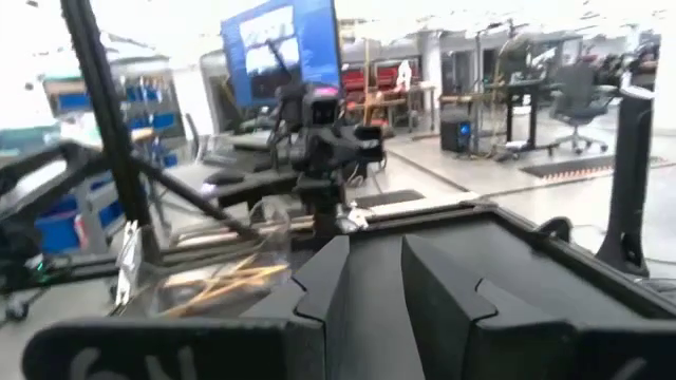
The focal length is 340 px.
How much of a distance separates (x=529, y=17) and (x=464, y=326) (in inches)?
212.04

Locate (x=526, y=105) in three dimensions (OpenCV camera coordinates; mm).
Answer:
(2292, -1077, 4268)

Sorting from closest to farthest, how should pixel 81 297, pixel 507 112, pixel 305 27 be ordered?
pixel 81 297 → pixel 305 27 → pixel 507 112

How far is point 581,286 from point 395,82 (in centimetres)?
465.1

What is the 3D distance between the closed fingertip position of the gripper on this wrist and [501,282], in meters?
0.495

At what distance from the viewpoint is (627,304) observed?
17.83 inches

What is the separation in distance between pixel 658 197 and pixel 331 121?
3438 millimetres

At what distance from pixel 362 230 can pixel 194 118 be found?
371.0cm

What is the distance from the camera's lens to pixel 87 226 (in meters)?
2.171

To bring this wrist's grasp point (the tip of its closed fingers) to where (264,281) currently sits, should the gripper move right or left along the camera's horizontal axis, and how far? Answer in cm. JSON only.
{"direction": "left", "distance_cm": 14.6}

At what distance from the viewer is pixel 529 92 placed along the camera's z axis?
13.787 ft

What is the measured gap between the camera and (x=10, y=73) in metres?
3.006

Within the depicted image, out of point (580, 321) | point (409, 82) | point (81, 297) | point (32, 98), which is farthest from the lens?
point (409, 82)

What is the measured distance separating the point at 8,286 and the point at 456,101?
4.888 metres

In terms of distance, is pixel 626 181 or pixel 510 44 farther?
pixel 510 44

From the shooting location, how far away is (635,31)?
3.938 meters

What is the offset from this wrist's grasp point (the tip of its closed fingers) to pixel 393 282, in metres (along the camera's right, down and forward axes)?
(0.071, 0.129, 0.447)

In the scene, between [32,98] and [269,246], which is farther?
[32,98]

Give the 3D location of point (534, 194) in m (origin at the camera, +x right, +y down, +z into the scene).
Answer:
(1.651, 0.031, 2.940)

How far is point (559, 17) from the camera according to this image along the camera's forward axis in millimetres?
4236

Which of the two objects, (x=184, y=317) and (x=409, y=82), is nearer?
(x=184, y=317)

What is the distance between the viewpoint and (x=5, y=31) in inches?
116.02

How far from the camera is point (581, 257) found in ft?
1.792

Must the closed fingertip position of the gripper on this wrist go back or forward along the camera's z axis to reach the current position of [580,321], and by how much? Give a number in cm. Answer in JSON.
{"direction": "forward", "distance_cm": 32.1}

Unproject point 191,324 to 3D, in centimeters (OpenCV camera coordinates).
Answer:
(-1.6, 1.4, 3.6)

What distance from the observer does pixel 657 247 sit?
2077 mm

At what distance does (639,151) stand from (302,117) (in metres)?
1.843
